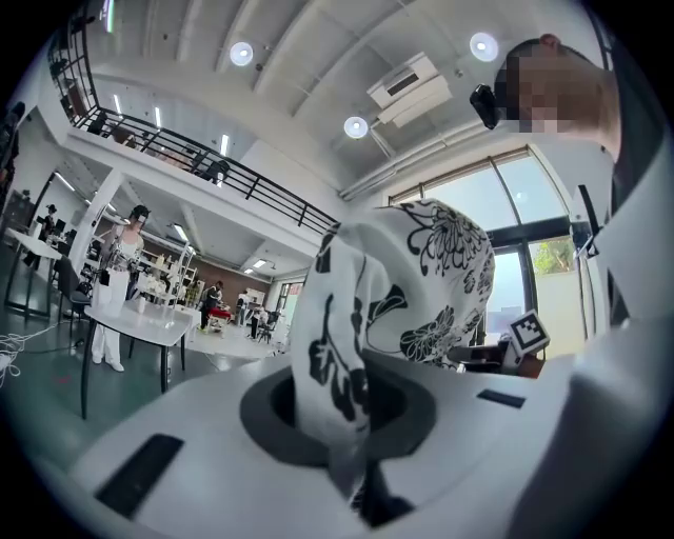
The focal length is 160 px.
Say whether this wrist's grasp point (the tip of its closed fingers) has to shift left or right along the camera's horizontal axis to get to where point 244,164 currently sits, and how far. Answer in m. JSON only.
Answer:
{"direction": "left", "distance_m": 2.092}

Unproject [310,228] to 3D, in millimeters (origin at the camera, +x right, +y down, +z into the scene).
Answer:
(-631, -1050, 3916)

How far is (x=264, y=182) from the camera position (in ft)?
10.635

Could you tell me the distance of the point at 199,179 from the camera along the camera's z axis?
2.084 meters

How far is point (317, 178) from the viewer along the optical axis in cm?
428.9

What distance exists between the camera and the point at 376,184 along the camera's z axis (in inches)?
155.67

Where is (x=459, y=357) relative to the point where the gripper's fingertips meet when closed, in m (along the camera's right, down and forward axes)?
(0.217, 0.105, 0.113)

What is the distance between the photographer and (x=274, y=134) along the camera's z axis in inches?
135.49

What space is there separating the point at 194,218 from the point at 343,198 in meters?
4.316

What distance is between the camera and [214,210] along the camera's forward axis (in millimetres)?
2326

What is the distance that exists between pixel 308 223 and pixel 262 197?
1261 millimetres

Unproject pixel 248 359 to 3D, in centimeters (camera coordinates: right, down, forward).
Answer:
(-177.1, 181.9, 275.1)

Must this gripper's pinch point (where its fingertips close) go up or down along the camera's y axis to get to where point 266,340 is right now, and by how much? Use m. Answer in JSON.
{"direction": "down", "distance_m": 2.577}

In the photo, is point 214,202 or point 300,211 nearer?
point 214,202

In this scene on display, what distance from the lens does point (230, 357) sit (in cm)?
247.6

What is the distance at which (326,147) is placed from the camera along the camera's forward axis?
442.8cm

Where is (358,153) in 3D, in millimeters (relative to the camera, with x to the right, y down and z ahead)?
(723, -3617, 4214)

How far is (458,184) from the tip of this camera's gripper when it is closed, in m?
4.216

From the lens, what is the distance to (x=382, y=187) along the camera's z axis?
3996mm

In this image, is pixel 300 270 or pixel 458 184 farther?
pixel 300 270

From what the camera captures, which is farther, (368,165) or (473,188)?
(368,165)

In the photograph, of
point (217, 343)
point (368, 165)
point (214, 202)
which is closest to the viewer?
point (214, 202)

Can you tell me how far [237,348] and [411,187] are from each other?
6.100 meters

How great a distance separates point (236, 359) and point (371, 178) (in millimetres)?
5279

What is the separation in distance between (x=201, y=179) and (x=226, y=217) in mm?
874

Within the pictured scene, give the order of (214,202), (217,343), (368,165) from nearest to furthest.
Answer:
(214,202) → (217,343) → (368,165)

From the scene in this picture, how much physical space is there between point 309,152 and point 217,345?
588.5 cm
